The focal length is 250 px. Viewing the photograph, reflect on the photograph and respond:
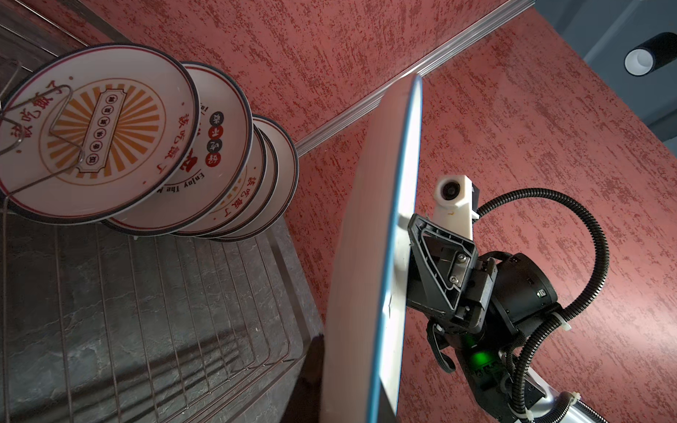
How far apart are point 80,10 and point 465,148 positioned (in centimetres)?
78.6

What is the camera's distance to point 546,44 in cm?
69.2

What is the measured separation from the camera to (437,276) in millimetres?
200

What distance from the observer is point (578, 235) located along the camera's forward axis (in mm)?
608

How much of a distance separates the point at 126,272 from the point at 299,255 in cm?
54.9

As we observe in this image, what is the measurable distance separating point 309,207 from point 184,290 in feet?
1.687

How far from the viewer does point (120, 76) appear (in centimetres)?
25.1

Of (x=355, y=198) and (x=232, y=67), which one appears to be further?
(x=232, y=67)

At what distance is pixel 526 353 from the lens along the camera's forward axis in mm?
253

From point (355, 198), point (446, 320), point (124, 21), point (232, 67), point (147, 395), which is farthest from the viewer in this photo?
point (232, 67)

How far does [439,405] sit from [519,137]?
700 millimetres

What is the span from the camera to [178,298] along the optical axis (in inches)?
12.92

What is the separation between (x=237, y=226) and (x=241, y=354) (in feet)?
0.631

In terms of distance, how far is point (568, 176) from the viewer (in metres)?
0.631

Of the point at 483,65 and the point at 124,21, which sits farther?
the point at 483,65

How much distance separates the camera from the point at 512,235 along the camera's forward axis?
0.648 meters

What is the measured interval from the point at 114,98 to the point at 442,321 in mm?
379

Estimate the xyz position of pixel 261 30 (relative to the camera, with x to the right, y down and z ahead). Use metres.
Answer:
(-0.149, -0.326, 0.470)

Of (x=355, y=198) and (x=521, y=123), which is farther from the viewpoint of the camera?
(x=521, y=123)

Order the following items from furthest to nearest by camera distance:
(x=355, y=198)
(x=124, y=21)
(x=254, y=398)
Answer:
1. (x=124, y=21)
2. (x=254, y=398)
3. (x=355, y=198)

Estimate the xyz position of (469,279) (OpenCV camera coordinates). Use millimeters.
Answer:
(116, 56, 219)

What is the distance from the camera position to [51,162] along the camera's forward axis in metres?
0.222

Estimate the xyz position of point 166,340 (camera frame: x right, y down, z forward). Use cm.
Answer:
(-20.1, 14.2, 29.0)
